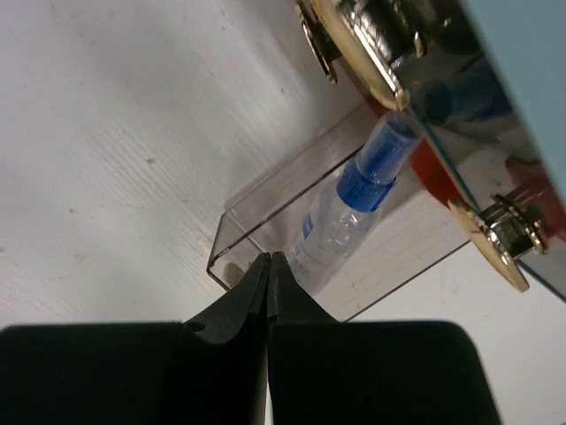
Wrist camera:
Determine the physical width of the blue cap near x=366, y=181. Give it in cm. 1.8 cm
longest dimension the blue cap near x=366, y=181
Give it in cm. 4.3 cm
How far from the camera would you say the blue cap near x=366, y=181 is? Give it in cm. 14.6 cm
